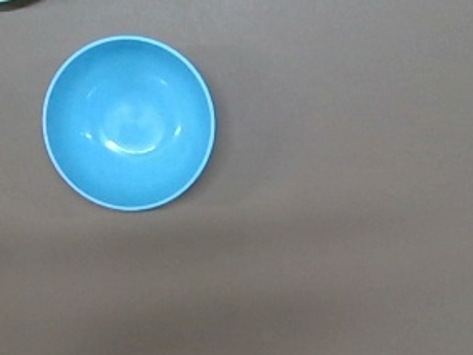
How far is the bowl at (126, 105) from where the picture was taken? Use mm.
approx. 530 mm
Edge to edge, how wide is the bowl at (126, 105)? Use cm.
approx. 13.4 cm
